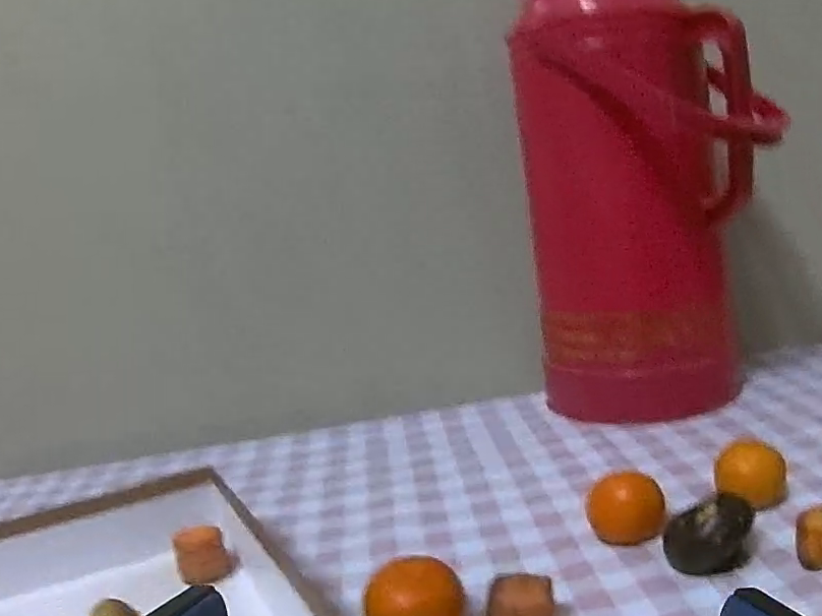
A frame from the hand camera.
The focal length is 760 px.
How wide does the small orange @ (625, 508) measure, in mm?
39 mm
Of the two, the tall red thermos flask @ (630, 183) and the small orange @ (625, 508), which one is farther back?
the tall red thermos flask
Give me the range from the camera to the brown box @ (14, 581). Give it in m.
0.364 m
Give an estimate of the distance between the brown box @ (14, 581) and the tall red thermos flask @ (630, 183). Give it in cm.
45.0 cm
